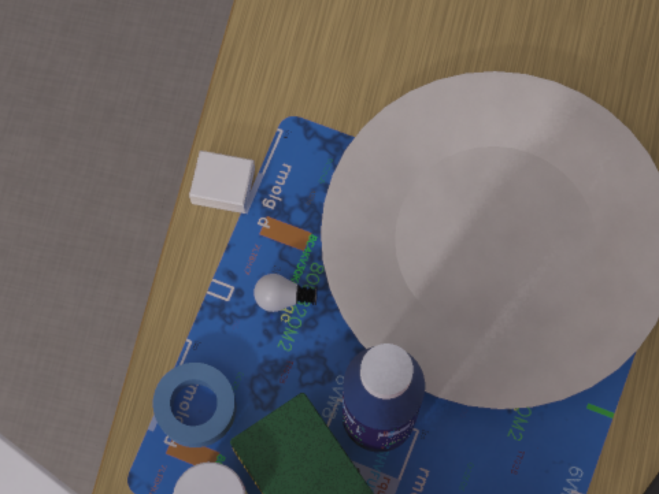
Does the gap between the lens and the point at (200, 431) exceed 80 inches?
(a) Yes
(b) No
b
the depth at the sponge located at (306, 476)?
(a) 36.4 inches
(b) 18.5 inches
a
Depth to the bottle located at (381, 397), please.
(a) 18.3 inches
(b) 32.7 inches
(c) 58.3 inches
b
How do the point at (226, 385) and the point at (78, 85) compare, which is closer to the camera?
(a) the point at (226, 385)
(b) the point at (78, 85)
a
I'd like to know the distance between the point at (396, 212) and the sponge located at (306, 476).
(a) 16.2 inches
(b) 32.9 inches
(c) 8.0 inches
c
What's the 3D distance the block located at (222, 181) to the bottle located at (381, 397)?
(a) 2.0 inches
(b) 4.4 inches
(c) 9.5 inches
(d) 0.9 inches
c
